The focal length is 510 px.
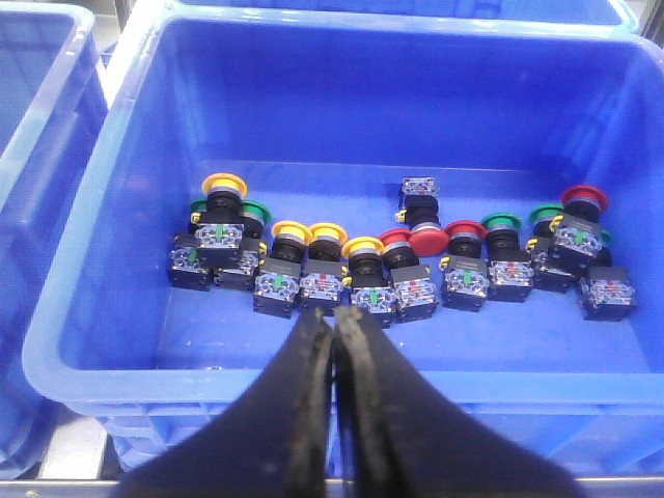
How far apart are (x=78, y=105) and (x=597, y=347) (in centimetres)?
45.4

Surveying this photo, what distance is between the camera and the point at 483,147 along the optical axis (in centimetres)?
53.2

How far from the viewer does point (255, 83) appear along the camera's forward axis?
46.4 cm

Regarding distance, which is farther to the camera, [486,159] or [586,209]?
[486,159]

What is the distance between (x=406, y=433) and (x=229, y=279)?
0.374 metres

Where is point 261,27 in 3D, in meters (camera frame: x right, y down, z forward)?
(-0.058, -0.165, 0.424)

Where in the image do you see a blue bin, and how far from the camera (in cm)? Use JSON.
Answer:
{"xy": [93, 310], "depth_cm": 27.8}

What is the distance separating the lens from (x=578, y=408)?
25.3cm

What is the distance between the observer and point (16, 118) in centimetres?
48.1

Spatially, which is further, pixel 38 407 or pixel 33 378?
pixel 38 407

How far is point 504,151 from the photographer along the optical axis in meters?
0.537

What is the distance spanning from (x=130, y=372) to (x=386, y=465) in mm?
201

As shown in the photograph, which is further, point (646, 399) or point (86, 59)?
point (86, 59)

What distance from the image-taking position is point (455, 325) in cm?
43.7

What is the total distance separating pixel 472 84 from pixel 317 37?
0.487 feet

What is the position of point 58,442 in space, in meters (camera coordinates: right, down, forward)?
(-0.182, 0.142, 0.343)

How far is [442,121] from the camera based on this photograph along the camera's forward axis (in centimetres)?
50.3

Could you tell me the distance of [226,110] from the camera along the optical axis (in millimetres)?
486
